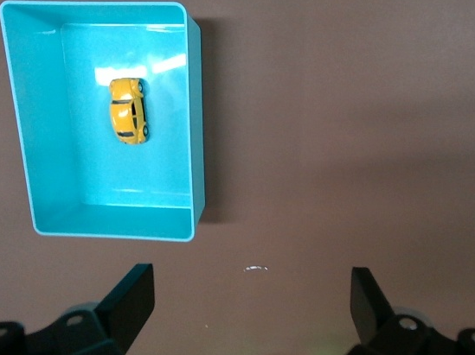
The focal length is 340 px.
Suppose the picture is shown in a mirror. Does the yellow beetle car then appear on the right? yes
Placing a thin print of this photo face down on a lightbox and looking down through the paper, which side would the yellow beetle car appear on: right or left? right
